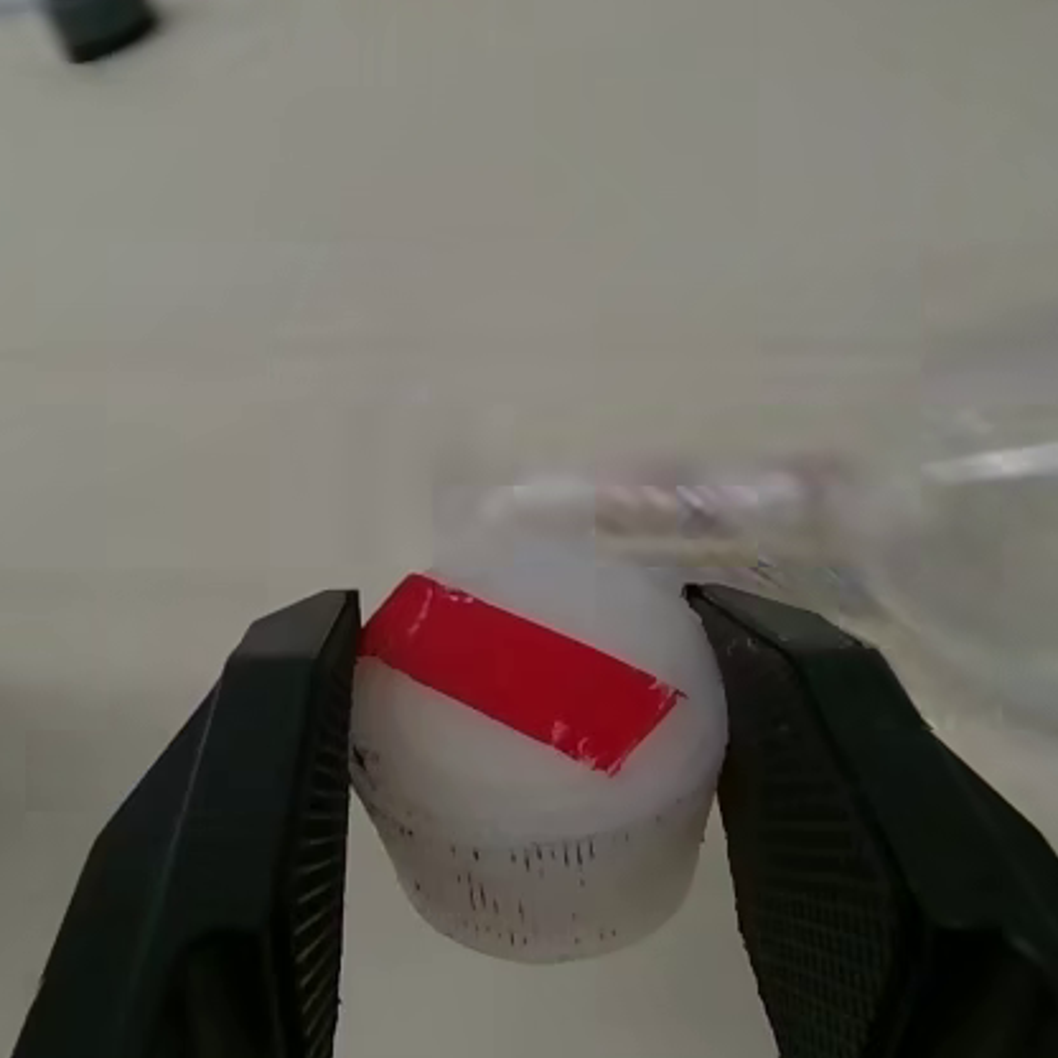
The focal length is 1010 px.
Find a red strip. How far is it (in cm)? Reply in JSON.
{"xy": [527, 665], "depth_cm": 8.4}
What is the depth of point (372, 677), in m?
0.088
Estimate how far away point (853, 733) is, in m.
0.068
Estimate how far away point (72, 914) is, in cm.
6.0
